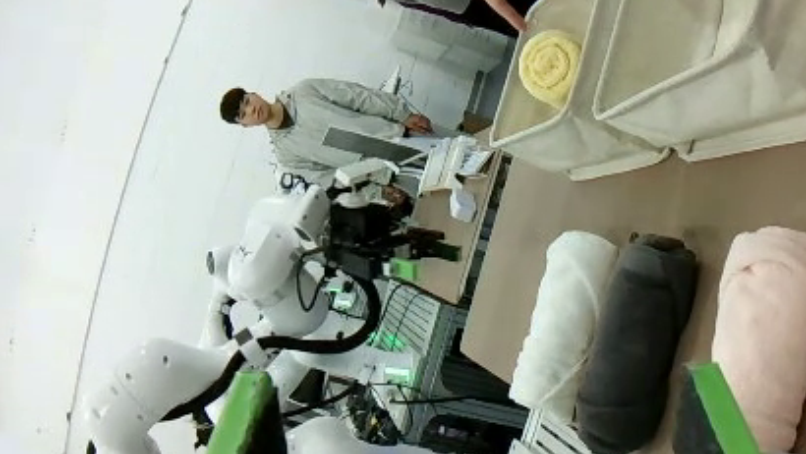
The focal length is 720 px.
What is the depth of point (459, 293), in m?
2.06
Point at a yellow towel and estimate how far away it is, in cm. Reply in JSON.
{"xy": [551, 54], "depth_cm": 77.5}
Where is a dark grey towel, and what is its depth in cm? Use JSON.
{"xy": [651, 291], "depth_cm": 62.9}
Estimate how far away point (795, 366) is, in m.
0.45
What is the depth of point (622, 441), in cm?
62.1
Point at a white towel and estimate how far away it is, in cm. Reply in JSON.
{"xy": [551, 360], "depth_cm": 77.1}
